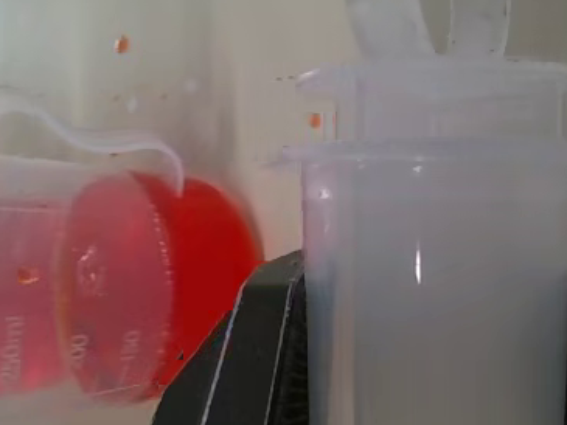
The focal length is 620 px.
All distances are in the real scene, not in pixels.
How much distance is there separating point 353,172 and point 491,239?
0.02m

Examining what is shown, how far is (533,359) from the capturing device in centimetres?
7.1

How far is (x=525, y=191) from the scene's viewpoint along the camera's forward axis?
72mm

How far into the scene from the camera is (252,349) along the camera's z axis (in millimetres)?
69

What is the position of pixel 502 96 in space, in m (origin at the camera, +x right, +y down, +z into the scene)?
(0.027, -0.014, 0.073)

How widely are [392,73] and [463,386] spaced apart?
0.127 ft

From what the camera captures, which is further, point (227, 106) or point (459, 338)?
point (227, 106)

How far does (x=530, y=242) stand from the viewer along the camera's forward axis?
0.07m

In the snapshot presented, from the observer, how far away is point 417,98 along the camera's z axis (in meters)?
0.07

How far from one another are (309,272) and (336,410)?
1.8cm

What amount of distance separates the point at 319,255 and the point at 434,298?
0.053 ft

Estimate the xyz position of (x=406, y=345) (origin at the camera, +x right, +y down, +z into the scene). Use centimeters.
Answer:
(1.5, 1.6, 7.1)

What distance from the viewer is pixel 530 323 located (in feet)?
0.23

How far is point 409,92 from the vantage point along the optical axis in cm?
7.4

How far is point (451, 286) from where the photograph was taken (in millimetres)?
71

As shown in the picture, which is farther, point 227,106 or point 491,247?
point 227,106

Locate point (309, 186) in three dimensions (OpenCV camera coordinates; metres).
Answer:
(0.004, -0.003, 0.081)

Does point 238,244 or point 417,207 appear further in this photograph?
point 238,244

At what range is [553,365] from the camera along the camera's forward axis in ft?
0.24

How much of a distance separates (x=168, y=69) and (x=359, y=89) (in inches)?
5.24

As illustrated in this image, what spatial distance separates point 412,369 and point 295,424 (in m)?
0.01
